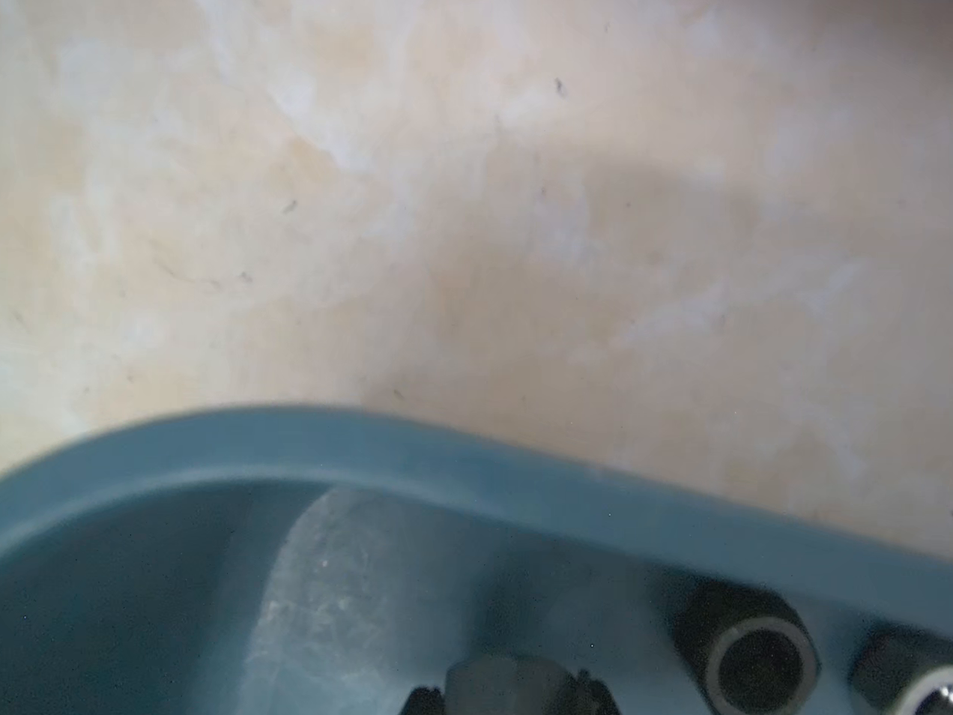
To land the fingertips on the silver-grey nut seen at (499, 686), translate the gripper 0.2 centimeters left, 0.6 centimeters up and 0.3 centimeters back.
